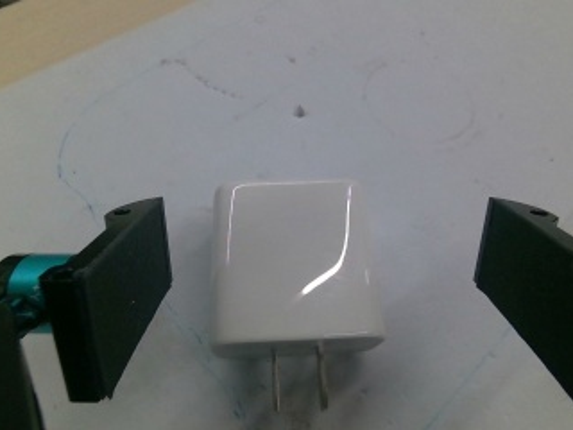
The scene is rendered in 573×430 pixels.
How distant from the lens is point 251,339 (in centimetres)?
10.1

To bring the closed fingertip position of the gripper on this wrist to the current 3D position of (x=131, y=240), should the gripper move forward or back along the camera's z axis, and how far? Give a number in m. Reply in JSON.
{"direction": "back", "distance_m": 0.030}

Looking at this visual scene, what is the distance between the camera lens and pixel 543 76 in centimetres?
18.6

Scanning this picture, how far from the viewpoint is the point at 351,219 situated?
0.390ft

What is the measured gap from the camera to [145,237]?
0.09 m

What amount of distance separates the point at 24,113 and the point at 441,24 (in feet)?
0.67

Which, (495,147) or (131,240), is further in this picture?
(495,147)

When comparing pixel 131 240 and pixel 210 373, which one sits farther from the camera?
pixel 210 373

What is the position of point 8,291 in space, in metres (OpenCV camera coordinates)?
(-0.054, 0.015, 0.075)

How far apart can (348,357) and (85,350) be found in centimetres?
8.0

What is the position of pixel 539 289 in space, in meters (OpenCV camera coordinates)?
(0.053, 0.016, 0.081)

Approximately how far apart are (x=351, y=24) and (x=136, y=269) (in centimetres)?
17.2

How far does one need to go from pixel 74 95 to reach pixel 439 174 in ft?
0.52

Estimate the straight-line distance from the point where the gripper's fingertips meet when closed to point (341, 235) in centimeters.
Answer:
0.7

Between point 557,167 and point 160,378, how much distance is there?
17.3cm

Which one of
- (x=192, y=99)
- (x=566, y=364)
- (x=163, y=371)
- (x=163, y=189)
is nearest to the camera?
(x=566, y=364)

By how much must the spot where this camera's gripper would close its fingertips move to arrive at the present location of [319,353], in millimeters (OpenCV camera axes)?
(-1, 31, -6)

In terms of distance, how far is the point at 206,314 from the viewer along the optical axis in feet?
0.42

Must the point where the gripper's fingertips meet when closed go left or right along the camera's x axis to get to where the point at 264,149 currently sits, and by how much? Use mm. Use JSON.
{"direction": "left", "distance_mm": 19}

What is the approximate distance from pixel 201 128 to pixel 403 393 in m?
0.12

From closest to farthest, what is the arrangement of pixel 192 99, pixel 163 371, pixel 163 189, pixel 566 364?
pixel 566 364 < pixel 163 371 < pixel 163 189 < pixel 192 99

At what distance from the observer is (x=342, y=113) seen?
0.17 m

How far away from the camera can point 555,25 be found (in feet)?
0.67

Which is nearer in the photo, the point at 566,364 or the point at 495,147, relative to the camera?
the point at 566,364

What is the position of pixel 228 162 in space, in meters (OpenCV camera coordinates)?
(-0.023, -0.021, 0.156)

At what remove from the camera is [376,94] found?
177 mm

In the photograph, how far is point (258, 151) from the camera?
159 millimetres
